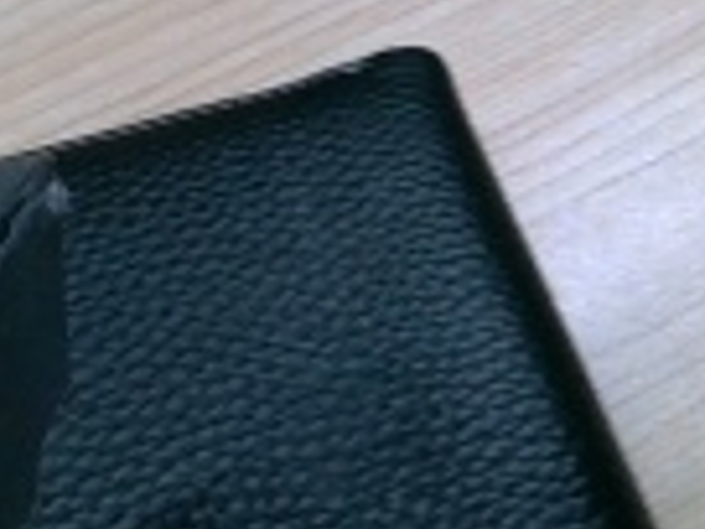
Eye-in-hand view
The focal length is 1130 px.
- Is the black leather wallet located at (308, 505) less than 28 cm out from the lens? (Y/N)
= Y
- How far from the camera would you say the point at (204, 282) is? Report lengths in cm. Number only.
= 13.8
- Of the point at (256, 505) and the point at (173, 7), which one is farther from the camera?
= point at (173, 7)
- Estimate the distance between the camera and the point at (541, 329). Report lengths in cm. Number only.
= 13.6
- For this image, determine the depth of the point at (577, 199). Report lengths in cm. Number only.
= 16.5
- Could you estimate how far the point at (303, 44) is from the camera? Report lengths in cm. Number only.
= 18.3
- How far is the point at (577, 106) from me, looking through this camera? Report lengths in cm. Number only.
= 17.6
